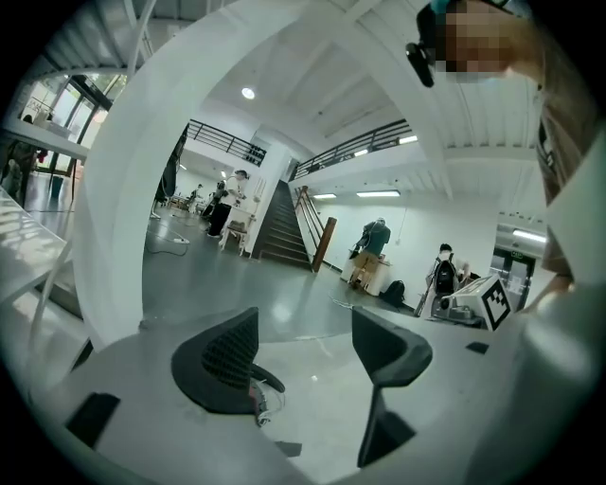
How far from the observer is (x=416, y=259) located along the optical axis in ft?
7.766

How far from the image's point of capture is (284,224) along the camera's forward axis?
3.663 meters

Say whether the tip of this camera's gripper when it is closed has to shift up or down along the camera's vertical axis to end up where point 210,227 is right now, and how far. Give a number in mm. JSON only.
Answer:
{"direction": "up", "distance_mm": 318}

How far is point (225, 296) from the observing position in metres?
1.039

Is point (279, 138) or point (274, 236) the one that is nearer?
point (274, 236)

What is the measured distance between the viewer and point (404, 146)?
1928mm

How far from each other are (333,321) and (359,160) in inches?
123.58

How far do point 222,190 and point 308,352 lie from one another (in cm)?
295.9

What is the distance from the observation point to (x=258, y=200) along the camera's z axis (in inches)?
98.23

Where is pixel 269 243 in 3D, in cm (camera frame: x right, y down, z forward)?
(-70.9, 7.0, 280.2)

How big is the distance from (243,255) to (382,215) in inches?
127.76

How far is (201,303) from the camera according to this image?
830 mm

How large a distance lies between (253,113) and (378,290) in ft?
24.293

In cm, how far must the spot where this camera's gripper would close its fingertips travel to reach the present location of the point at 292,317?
117.8

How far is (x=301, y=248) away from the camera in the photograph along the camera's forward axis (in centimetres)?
334.7

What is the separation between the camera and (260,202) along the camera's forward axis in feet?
7.909

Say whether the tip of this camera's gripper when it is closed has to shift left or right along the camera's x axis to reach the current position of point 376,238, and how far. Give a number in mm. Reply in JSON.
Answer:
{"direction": "right", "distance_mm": 1365}

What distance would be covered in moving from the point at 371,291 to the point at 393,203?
214.5 centimetres

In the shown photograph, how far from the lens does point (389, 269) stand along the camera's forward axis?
2.777m

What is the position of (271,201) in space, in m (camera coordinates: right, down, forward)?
(-0.554, -0.650, 2.281)

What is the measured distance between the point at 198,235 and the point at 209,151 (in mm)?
4206

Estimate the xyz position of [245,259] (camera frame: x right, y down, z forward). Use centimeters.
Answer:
(-93.7, 29.7, 215.6)

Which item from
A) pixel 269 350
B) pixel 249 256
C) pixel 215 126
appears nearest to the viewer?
pixel 269 350

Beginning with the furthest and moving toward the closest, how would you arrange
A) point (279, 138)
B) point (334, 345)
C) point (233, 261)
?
point (279, 138), point (233, 261), point (334, 345)

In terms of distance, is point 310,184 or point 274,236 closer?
point 274,236

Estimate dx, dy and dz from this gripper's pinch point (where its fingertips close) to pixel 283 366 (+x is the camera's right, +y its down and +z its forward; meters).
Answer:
(-0.121, 0.621, 0.503)
